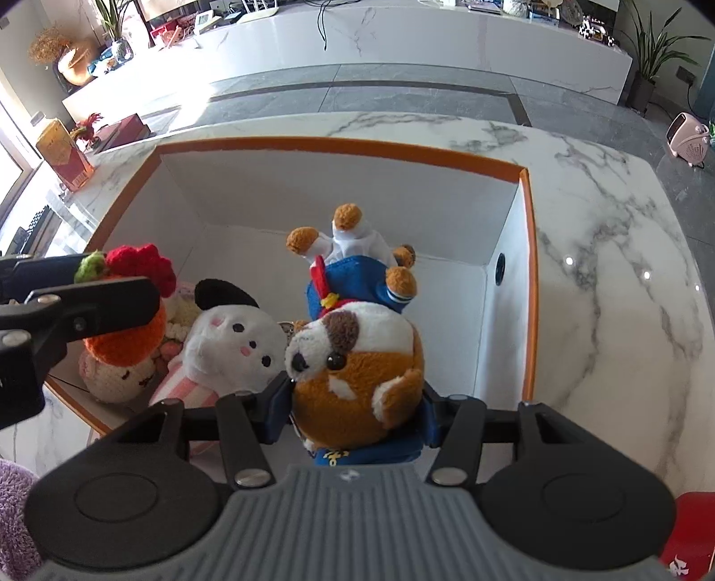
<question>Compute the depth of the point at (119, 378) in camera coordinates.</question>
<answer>Approx. 18.7cm.</answer>
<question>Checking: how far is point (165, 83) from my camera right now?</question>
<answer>Approx. 137.5cm.</answer>
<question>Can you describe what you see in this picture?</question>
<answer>A black gripper is over an open white box of soft toys on a marbled table, with a brown and white plush between its fingers and a room with a long white counter behind.</answer>
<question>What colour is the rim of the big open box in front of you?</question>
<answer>The rim is orange-brown.</answer>
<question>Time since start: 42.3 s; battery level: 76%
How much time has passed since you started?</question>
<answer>42.3 seconds</answer>
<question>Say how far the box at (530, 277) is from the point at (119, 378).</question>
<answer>Approx. 25.9cm.</answer>
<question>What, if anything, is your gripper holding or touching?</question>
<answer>My gripper is holding a brown and white plush toy dressed in blue.</answer>
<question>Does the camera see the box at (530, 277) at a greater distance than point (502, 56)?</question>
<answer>Nope.</answer>
